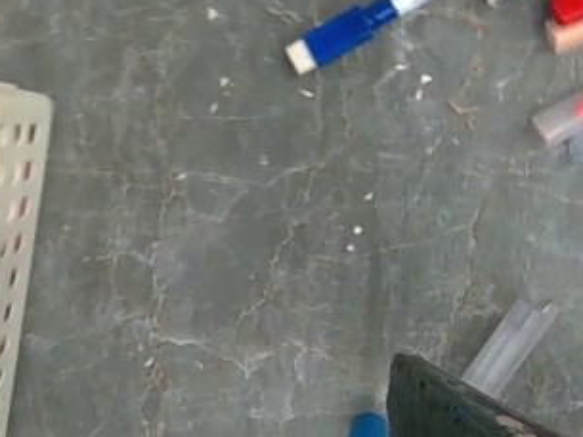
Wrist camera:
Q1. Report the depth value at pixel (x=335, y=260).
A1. 32.9 cm

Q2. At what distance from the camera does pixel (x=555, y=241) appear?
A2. 31.9 cm

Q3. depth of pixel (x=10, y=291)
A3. 32.1 cm

